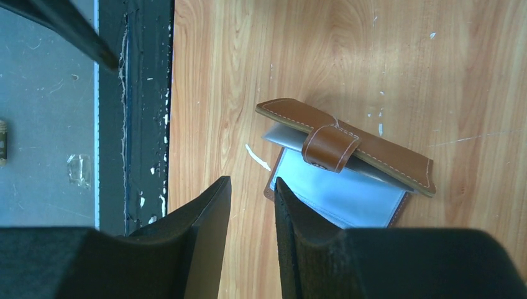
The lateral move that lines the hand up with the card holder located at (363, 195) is 8.3 centimetres to the right.
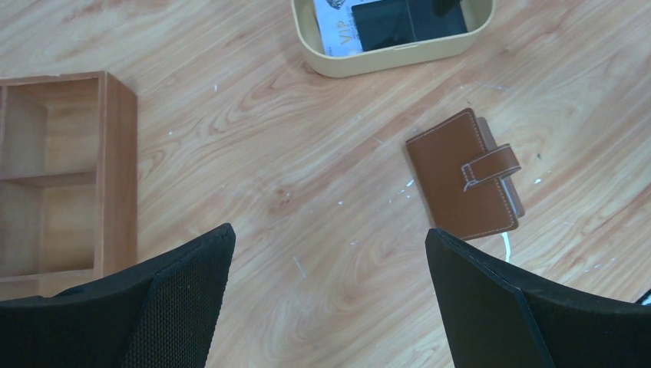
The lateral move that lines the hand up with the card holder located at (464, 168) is 11.1 centimetres to the right.
